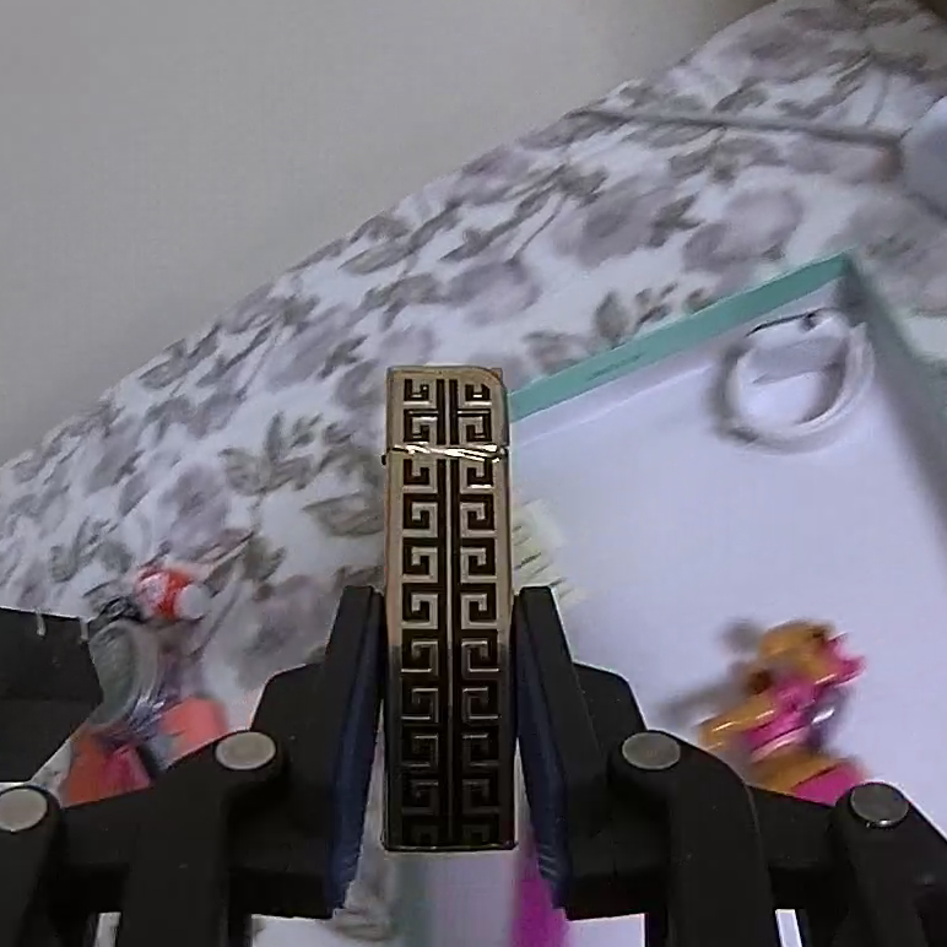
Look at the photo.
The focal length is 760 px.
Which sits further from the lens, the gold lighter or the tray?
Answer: the tray
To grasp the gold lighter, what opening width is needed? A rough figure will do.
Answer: approximately 2 cm
